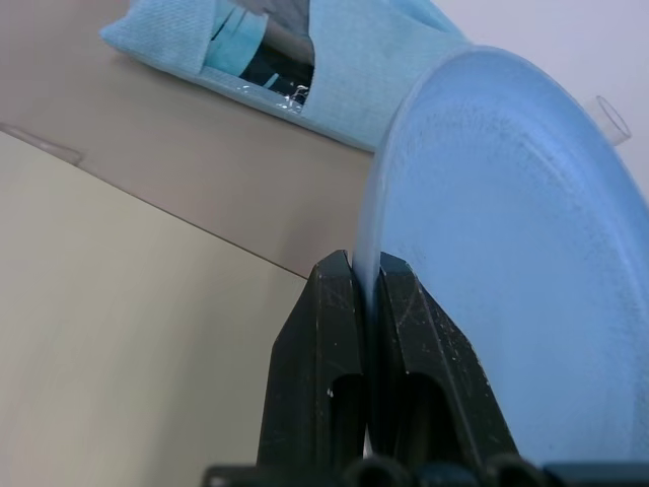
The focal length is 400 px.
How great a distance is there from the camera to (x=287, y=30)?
1.021 feet

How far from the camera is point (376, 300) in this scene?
7.7 cm

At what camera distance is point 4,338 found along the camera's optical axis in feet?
0.52

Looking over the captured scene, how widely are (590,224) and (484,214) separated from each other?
0.09m

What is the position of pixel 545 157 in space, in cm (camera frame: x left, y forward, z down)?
(-10.6, 19.2, -4.3)

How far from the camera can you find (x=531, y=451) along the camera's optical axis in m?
0.14

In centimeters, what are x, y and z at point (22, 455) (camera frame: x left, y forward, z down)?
(11.1, 14.5, 7.7)

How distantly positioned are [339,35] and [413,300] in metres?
0.33

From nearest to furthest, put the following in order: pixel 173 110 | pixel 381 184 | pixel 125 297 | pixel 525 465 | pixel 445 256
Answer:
pixel 525 465 < pixel 381 184 < pixel 445 256 < pixel 125 297 < pixel 173 110

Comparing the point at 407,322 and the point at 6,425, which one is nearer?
the point at 407,322

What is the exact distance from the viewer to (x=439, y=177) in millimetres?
144

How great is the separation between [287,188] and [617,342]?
0.22 m

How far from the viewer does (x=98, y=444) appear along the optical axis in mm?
158

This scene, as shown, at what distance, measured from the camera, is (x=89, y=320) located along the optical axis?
18.0 cm

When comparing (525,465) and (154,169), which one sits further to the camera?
(154,169)

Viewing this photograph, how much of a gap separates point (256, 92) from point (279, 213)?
0.300ft

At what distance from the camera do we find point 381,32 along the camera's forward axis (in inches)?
15.05

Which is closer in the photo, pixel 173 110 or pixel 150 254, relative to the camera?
pixel 150 254

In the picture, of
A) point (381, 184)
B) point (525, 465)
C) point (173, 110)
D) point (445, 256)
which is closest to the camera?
point (525, 465)

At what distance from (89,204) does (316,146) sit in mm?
182

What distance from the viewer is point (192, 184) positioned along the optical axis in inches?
9.86

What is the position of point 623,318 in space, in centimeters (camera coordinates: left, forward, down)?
(-15.0, 19.9, 3.7)

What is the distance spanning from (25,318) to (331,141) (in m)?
0.26
